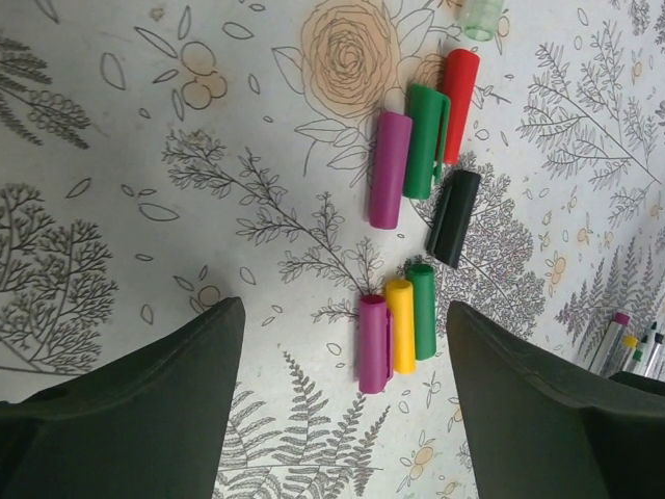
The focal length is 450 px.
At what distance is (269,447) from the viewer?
178mm

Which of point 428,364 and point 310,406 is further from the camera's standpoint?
point 428,364

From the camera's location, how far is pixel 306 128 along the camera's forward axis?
0.149 metres

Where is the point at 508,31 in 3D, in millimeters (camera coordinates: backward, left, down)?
(-184, -74, -92)

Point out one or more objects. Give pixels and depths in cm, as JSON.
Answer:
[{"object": "red cap", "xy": [457, 104], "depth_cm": 16.8}, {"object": "black cap", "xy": [454, 218], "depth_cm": 18.5}, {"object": "yellow cap", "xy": [400, 325], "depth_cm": 18.4}, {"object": "purple cap", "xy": [390, 171], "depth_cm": 16.0}, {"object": "magenta cap", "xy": [373, 342], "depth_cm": 17.9}]

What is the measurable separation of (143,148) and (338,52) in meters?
0.069

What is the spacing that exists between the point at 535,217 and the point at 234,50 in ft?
0.560

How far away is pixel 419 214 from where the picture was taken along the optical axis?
7.31 inches

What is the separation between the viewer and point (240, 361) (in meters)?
0.161

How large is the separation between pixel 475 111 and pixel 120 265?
0.483 ft

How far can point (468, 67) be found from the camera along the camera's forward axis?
0.164m

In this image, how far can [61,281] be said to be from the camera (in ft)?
0.410

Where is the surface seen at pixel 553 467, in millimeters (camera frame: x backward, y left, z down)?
(-72, -37, 36)

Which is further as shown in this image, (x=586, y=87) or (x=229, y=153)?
(x=586, y=87)

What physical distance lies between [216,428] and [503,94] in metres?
0.173

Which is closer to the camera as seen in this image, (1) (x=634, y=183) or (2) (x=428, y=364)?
(2) (x=428, y=364)

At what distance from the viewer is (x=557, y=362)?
0.091 m

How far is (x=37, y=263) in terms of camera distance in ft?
0.397
